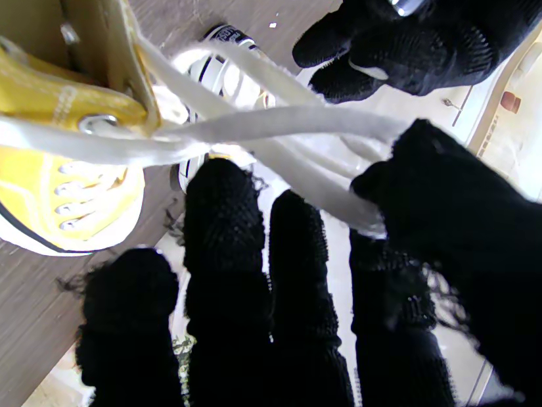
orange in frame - N
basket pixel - basket not visible
